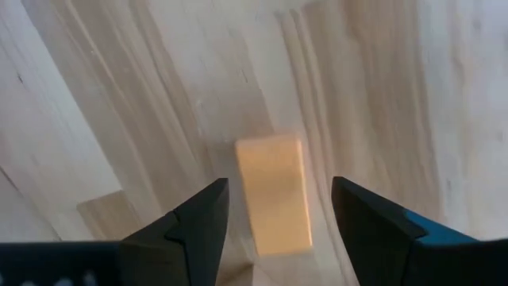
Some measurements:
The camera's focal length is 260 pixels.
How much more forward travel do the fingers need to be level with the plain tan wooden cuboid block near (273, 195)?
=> 1.3 centimetres
